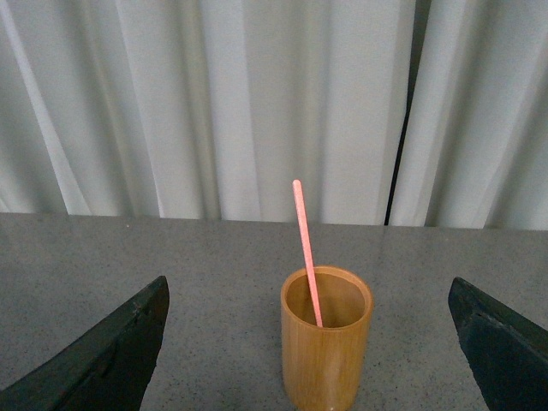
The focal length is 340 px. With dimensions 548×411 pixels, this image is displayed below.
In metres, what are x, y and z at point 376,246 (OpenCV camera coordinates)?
(0.175, 0.062, 0.588)

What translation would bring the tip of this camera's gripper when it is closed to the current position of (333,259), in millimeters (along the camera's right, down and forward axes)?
(88, 59, 455)

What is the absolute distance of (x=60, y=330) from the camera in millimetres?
437

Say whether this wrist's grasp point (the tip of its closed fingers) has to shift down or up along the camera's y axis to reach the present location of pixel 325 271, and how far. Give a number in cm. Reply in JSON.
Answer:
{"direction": "down", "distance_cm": 3.7}

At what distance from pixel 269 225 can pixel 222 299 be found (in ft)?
0.667

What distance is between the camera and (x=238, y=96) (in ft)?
1.737

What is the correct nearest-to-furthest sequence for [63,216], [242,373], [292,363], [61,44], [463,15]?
[292,363] < [242,373] < [463,15] < [61,44] < [63,216]

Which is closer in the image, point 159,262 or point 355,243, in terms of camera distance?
point 159,262

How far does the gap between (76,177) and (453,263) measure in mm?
681

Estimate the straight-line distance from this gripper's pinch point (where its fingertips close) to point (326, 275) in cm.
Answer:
24.0

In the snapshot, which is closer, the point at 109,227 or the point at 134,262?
the point at 134,262

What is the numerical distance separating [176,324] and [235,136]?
30.8 centimetres

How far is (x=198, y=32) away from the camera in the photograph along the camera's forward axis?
0.526m

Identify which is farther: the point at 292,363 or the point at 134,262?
the point at 134,262

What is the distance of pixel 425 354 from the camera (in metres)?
0.398

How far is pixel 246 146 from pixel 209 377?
1.170 feet

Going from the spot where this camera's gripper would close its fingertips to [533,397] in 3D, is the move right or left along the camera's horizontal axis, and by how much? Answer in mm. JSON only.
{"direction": "right", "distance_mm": 46}

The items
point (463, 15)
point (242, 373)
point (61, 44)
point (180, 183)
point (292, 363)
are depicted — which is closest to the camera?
point (292, 363)

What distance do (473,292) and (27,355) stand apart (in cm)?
49.4

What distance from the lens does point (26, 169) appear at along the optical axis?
67.6cm

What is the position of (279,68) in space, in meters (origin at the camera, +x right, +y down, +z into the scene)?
(0.007, -0.213, 0.513)

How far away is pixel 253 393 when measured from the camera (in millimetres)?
360

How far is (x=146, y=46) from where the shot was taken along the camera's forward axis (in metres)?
0.494

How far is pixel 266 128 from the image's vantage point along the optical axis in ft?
1.837

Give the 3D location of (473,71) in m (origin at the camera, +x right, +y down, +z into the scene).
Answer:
(0.312, -0.217, 0.529)

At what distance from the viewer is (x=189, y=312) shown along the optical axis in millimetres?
459

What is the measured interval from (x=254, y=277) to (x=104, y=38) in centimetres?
45.4
